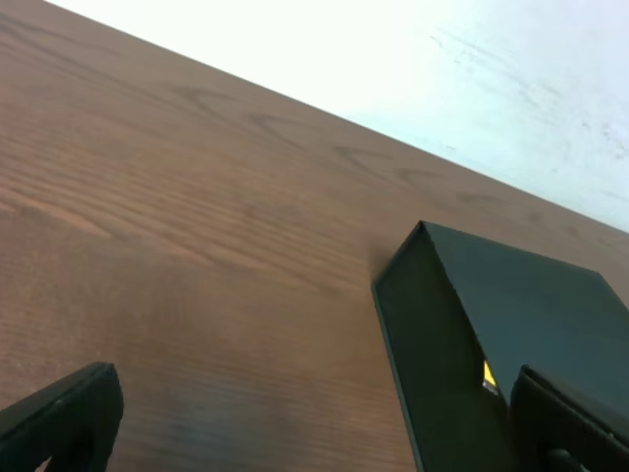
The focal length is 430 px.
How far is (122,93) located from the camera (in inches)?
16.93

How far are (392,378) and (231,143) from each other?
283 millimetres

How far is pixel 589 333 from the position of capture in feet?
0.999

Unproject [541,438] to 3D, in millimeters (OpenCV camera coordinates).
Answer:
(45, 40, 83)

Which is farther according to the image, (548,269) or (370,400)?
(548,269)

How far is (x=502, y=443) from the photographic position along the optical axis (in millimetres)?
215

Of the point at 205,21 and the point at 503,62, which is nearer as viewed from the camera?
the point at 205,21

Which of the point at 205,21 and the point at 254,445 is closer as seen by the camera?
the point at 254,445

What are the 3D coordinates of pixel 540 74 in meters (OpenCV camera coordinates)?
(0.332, -0.238, 0.623)

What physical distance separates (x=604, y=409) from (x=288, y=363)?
0.229 metres

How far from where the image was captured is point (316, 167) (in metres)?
0.487

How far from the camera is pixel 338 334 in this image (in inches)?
12.58

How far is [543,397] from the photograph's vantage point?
0.083 meters

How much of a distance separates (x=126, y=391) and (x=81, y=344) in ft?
0.124

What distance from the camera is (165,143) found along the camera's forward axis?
15.72 inches

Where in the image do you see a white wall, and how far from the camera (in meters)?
(519, 66), 0.614 meters

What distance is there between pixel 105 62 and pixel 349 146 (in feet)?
0.987

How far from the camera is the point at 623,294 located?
59.6 cm
